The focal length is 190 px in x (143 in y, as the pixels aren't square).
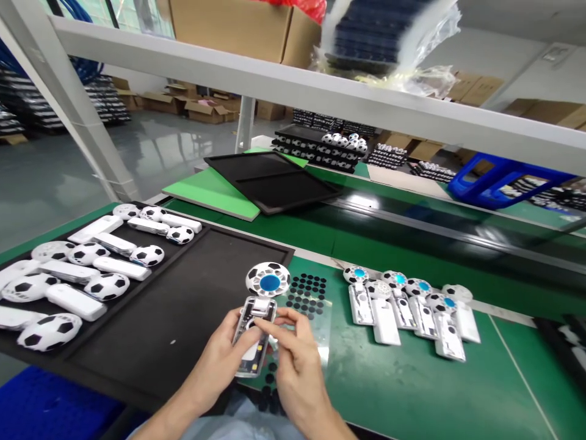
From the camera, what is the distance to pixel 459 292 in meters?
0.55

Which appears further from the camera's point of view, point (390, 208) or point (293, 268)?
point (390, 208)

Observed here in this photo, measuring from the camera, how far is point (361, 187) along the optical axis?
4.137 feet

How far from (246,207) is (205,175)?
29.3 centimetres

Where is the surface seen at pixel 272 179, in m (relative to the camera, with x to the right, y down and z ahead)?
(-0.087, -0.223, 0.791)

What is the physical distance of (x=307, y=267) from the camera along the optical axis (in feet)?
1.78

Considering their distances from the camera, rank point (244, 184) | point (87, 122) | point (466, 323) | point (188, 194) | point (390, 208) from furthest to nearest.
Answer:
point (390, 208)
point (244, 184)
point (188, 194)
point (466, 323)
point (87, 122)

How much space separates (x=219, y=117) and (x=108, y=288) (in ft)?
12.83

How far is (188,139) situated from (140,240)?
5.34 meters

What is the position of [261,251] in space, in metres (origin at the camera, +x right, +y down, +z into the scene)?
(-0.093, 0.120, 0.547)

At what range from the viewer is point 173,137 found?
4.24 metres

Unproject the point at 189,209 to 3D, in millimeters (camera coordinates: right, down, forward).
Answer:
(-372, -47, 664)

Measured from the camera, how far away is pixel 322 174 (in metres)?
1.22

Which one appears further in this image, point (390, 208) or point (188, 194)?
point (390, 208)

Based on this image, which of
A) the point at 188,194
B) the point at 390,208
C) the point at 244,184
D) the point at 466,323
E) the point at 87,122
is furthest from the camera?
the point at 390,208

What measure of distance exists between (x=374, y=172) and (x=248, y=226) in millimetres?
1082

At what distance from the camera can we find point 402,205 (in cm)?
127.6

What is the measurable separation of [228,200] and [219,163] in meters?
0.28

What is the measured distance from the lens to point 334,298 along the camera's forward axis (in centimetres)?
49.6

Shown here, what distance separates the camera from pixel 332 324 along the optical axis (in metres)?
0.44

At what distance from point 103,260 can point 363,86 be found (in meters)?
0.63

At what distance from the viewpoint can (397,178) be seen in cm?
131.1
